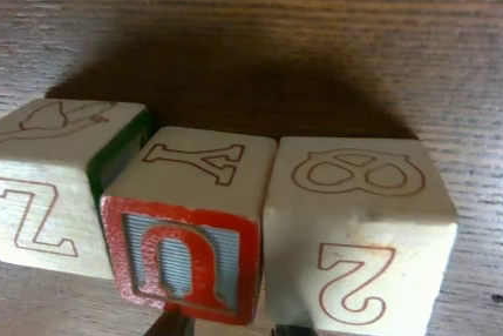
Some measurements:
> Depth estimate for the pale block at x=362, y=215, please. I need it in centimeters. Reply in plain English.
The estimated depth of the pale block at x=362, y=215 from the camera is 6.1 centimeters.
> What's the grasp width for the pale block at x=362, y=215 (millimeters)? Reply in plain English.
The estimated width of the pale block at x=362, y=215 is 30 millimeters.
